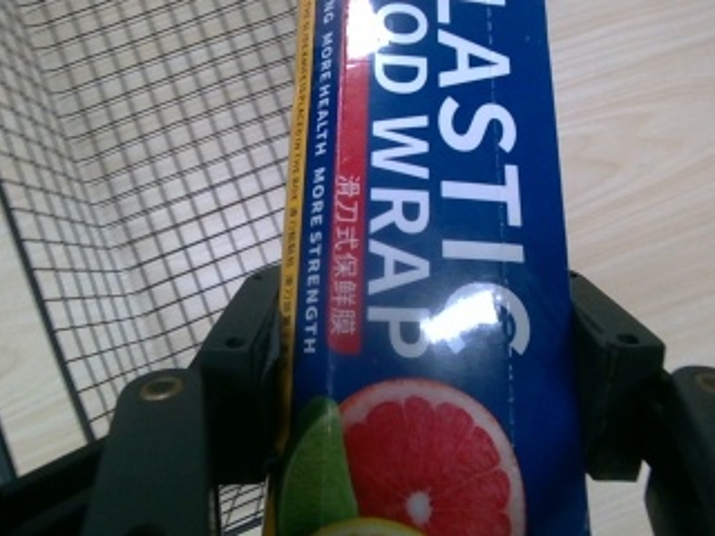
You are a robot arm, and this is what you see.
- 3D distance between the surface at (97, 237) and the surface at (660, 235) (inches): 12.3
- estimated depth of the plastic wrap box at (439, 278) (inches): 3.2
- depth to the surface at (97, 237) (inches): 10.4
